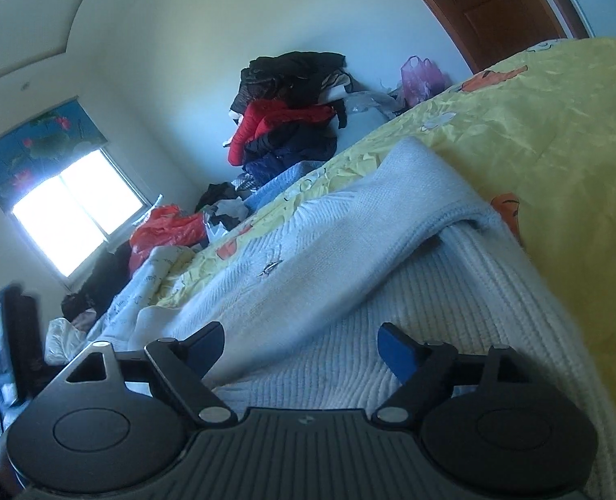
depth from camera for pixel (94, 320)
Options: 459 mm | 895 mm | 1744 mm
895 mm
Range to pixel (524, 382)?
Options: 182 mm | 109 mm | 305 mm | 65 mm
65 mm
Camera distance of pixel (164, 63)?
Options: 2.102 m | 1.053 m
2.102 m
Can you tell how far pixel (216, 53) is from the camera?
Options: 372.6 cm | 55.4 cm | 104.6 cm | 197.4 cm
197.4 cm
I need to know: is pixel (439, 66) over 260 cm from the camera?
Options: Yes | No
No
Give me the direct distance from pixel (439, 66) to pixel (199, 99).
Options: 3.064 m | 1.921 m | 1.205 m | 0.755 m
1.921 m
